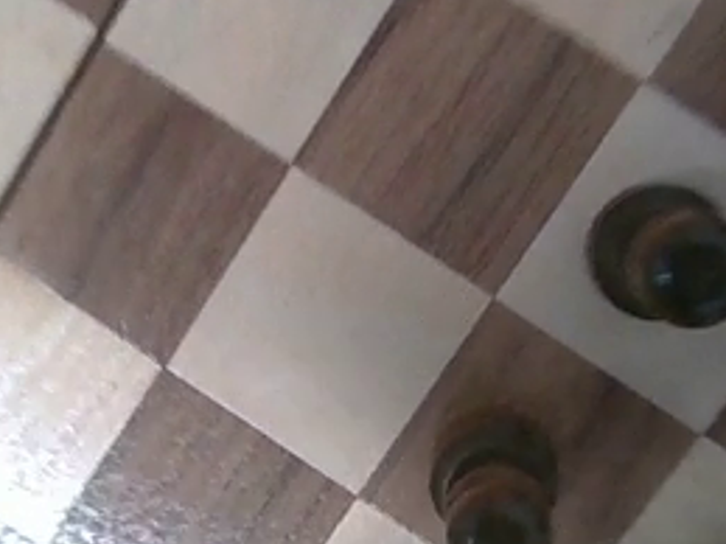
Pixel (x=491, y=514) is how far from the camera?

11.1 centimetres

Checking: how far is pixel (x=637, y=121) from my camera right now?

13.1 centimetres

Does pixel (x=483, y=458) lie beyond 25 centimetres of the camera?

no

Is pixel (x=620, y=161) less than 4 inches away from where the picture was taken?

no

